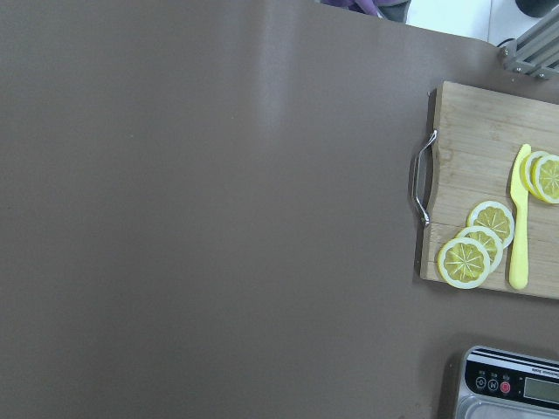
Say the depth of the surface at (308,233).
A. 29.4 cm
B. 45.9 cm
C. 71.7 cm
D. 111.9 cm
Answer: B. 45.9 cm
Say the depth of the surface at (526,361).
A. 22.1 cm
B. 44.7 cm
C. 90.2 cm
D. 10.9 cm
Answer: B. 44.7 cm
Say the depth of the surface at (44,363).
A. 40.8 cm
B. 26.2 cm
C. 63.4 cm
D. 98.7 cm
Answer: A. 40.8 cm
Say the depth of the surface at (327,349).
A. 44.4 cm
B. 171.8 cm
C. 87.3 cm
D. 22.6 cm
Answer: A. 44.4 cm
